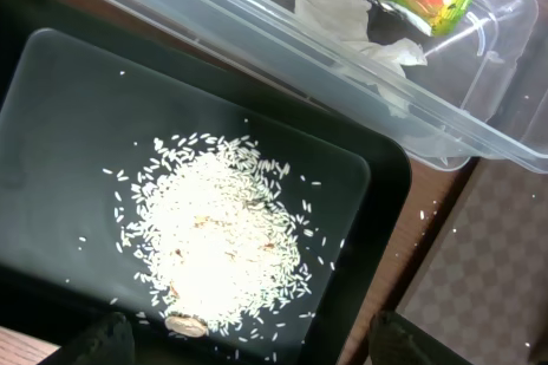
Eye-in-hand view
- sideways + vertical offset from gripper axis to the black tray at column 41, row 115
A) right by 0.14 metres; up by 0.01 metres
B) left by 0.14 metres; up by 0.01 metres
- B) left by 0.14 metres; up by 0.01 metres
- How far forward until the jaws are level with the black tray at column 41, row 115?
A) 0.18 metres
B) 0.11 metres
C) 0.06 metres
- A) 0.18 metres
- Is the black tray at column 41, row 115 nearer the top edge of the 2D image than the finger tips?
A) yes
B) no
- A) yes
